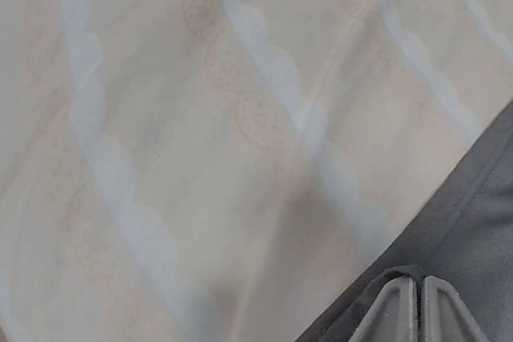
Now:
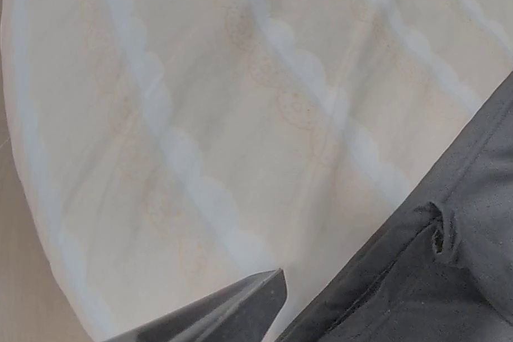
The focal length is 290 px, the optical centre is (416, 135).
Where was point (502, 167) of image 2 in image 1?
[499, 208]
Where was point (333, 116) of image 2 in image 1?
[304, 136]
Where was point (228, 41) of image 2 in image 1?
[184, 27]
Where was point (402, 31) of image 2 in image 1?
[398, 34]
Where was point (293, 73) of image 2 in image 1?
[259, 75]
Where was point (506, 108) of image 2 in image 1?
[509, 137]
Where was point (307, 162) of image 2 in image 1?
[266, 194]
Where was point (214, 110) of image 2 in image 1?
[156, 117]
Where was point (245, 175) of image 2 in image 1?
[188, 207]
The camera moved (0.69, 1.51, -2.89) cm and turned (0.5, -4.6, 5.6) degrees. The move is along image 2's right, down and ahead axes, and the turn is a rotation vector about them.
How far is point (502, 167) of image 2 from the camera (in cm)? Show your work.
Same point in image 1: (499, 208)
Lens distortion: small
Without the rotation = (499, 208) rotated by (-0.5, 4.6, -5.6) degrees = (532, 203)
Disparity in y = 203 - 167 = 36 px
Pixels from centre = 203 - 135 = 68 px
Depth = (focal length × move down - pixels from centre × move ahead) / disparity = (290 × 1.51 - 68 × (-2.89)) / 36 = (437.9 - (-196.52)) / 36 = 634.42 / 36 = 17.6 cm
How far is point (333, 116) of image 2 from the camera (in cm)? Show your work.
Same point in image 1: (304, 136)
Lens distortion: small
Without the rotation = (304, 136) rotated by (-0.5, 4.6, -5.6) degrees = (331, 148)
Disparity in y = 148 - 116 = 32 px
Pixels from centre = 148 - 135 = 13 px
Depth = (focal length × move down - pixels from centre × move ahead) / disparity = (290 × 1.51 - 13 × (-2.89)) / 32 = (437.9 - (-37.57)) / 32 = 475.47 / 32 = 14.9 cm
